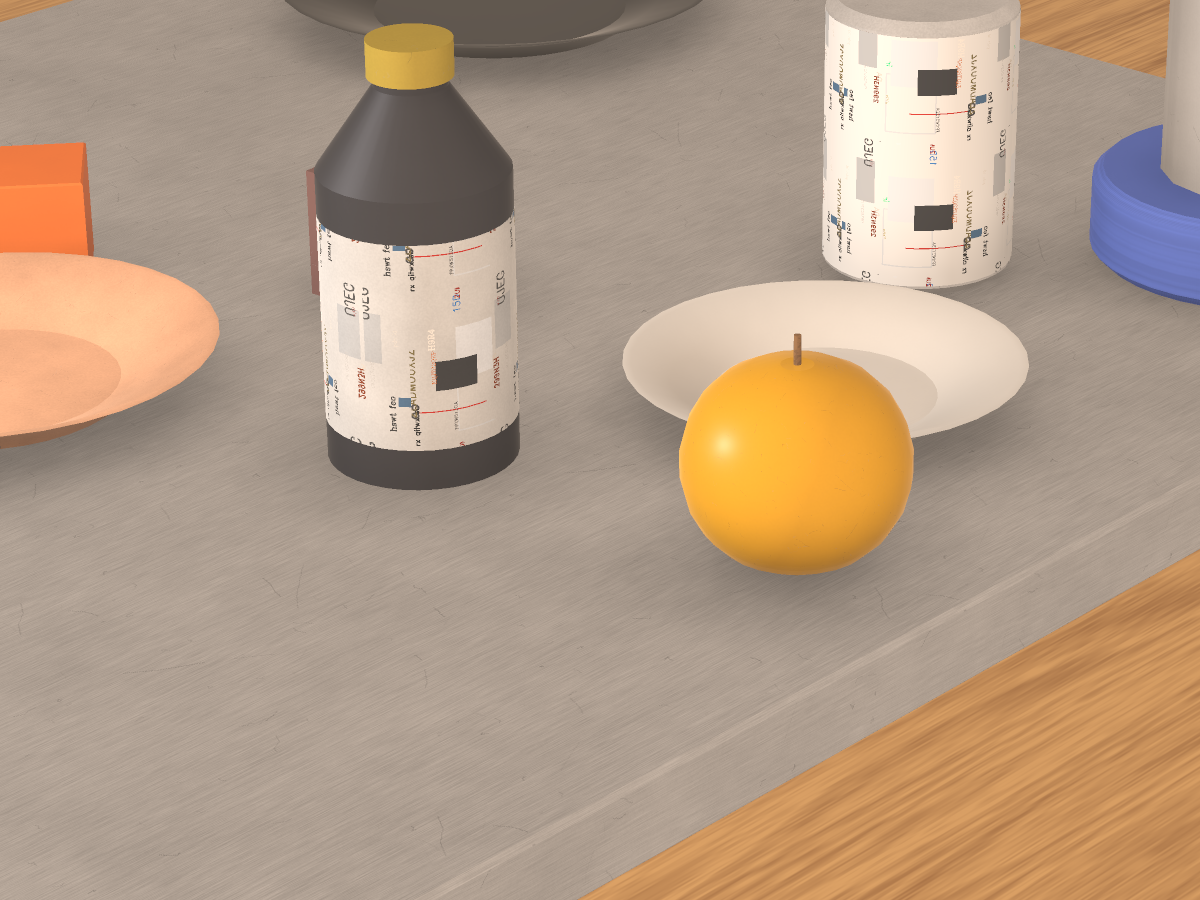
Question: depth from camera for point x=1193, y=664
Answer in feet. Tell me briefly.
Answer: About 9.3 feet from the camera.

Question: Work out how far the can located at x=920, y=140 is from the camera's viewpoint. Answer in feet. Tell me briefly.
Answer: The can located at x=920, y=140 sits about 4.5 feet away.

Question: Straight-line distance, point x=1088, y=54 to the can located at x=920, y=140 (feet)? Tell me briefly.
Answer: Roughly 9.2 feet in a straight line.

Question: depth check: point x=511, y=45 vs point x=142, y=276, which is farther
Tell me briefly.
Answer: Farther: point x=511, y=45

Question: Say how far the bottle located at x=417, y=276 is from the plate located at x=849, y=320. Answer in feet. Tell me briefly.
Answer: ~0.7 feet

